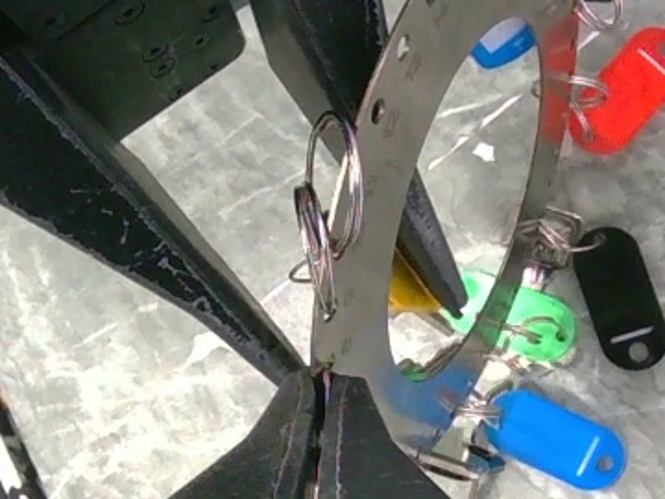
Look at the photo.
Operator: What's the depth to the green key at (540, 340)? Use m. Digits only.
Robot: 0.27
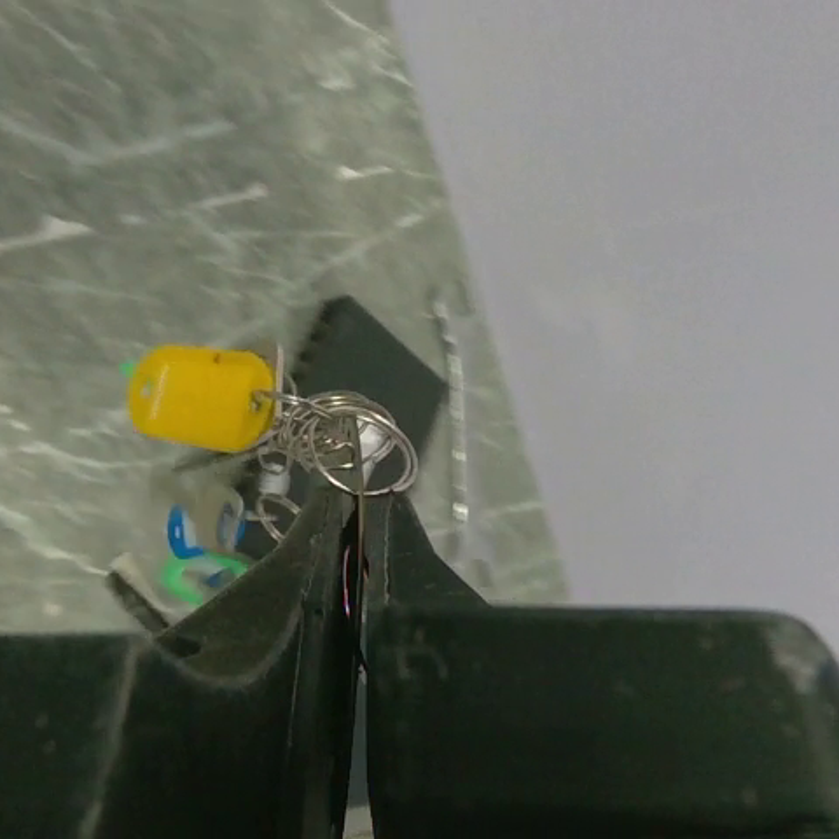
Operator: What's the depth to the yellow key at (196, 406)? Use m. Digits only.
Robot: 0.17
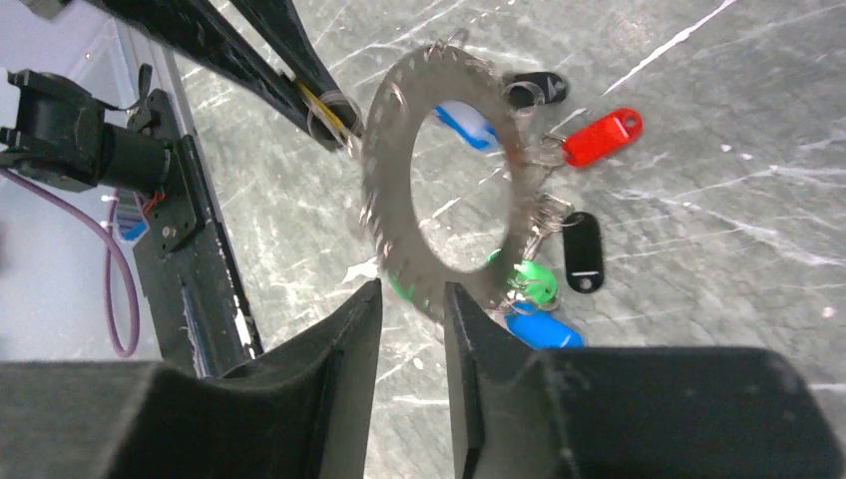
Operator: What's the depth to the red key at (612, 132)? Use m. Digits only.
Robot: 0.25
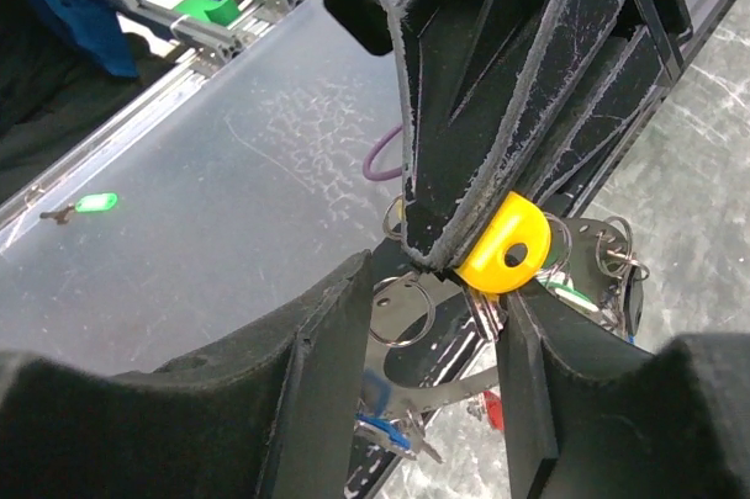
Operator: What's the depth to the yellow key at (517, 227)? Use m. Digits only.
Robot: 0.12
